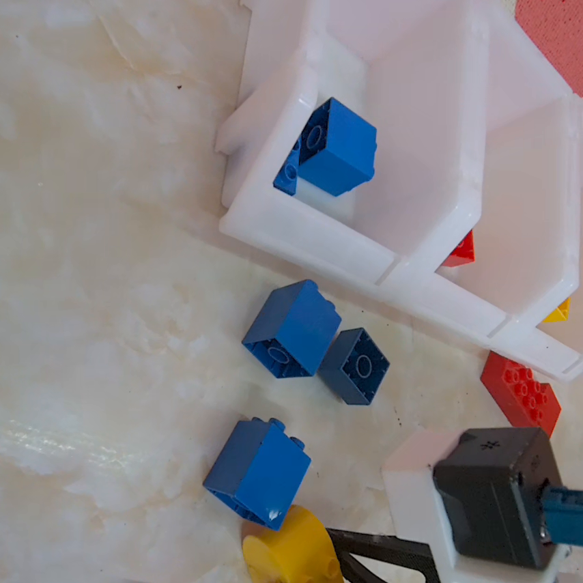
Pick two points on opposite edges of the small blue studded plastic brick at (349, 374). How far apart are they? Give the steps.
Real size ~ 3.9 cm
Endpoints: (339, 396), (369, 336)
Size in the image = sqrt((369 - 339)**2 + (396 - 336)**2) = 67 px
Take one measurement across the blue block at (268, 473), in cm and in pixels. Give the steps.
Real size ~ 4.2 cm
Endpoints: (223, 448), (297, 490)
Size in the image = sqrt((297 - 223)**2 + (490 - 448)**2) = 85 px
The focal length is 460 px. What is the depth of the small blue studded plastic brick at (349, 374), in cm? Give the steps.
Depth = focal length * real size / size in the image = 460 * 3.9 / 67 = 26.8 cm
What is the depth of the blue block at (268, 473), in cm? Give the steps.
Depth = focal length * real size / size in the image = 460 * 4.2 / 85 = 22.7 cm
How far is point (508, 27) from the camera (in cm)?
28.7
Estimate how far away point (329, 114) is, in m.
0.26
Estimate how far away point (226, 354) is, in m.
0.25
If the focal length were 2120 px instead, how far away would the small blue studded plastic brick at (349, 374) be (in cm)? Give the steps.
Depth = focal length * real size / size in the image = 2120 * 3.9 / 67 = 123.4 cm
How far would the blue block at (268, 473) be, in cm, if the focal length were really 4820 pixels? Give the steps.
Depth = focal length * real size / size in the image = 4820 * 4.2 / 85 = 238.2 cm
